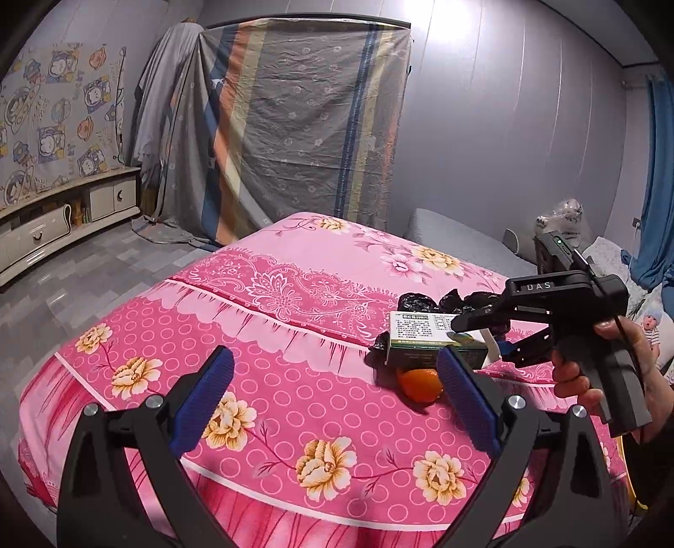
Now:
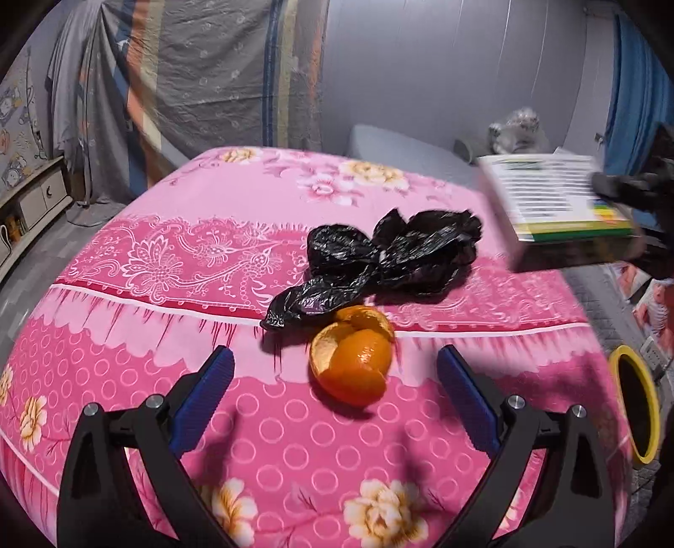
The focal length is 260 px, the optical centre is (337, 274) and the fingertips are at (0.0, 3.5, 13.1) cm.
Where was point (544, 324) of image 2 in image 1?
[555, 382]
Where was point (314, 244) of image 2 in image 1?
[404, 304]
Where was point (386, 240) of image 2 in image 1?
[448, 310]
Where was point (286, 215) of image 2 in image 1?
[376, 282]
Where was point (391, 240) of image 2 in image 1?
[452, 310]
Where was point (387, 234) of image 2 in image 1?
[448, 306]
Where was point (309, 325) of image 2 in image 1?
[400, 353]
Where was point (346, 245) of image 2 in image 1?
[424, 308]
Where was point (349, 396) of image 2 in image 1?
[420, 399]
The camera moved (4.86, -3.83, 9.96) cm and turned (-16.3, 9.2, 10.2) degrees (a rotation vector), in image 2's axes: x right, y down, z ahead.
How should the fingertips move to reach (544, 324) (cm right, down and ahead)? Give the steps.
Same point in image 1: (555, 382)
Lens distortion: too large to triangulate
Depth by eye: about 22.8 cm
Right of the camera: about 24.2 cm
Down from the camera: about 5.9 cm
Offset = (right, down, depth) - fingertips = (24.2, 5.9, 22.8) - (0.0, 3.5, 13.1) = (24.2, 2.4, 9.7) cm
If I closed now, would that point be between the fingertips? no
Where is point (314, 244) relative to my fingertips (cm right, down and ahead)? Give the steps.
Same point in image 1: (404, 304)
Lens distortion: too large to triangulate
Depth by eye: about 21.2 cm
Right of the camera = (x - centre x) * depth / focal length = (314 - 337) * 21.2 / 260 = -1.9 cm
Down from the camera = (y - centre y) * depth / focal length = (244 - 274) * 21.2 / 260 = -2.4 cm
Offset = (right, down, depth) - fingertips = (-1.9, -2.4, 21.2) - (0.0, 3.5, 13.1) = (-1.9, -5.9, 8.1) cm
If I closed now, would that point be between the fingertips? no
